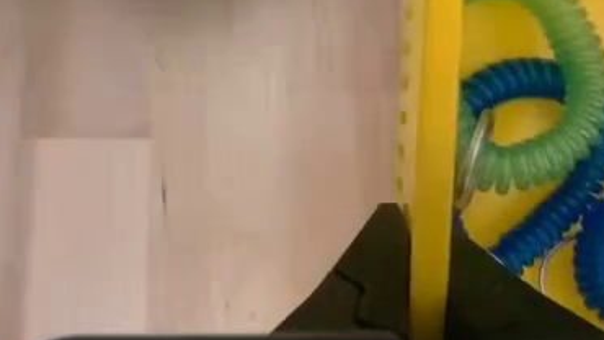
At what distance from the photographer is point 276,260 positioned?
196 millimetres

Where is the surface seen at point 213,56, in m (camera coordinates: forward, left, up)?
(0.197, 0.032, 0.042)

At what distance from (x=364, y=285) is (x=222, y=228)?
13.1cm

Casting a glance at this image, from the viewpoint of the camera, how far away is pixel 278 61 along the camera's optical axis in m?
0.20

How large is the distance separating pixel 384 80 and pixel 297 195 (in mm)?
53

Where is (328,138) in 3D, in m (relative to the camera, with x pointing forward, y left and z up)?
(0.196, -0.010, 0.012)

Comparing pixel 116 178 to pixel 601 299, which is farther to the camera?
pixel 116 178

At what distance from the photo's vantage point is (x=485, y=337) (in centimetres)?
6.0

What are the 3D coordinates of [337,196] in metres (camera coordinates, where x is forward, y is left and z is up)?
(0.196, -0.013, -0.010)

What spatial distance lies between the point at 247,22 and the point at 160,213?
7.6cm

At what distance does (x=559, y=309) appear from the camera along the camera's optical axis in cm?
6.4

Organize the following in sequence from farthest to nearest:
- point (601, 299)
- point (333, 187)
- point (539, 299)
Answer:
point (333, 187)
point (601, 299)
point (539, 299)

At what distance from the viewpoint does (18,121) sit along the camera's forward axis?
19.9 cm

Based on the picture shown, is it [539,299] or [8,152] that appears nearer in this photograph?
[539,299]

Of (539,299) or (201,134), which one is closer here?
(539,299)

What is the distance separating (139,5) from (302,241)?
4.12 inches

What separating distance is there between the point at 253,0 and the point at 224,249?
92 millimetres

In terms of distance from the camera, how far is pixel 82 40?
0.20m

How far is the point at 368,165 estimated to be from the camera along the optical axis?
0.20m

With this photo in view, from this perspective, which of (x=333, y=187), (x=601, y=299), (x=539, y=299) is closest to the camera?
(x=539, y=299)

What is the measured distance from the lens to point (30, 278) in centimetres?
19.8

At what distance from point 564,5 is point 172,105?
13.8 centimetres

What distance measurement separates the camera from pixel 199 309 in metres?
0.20
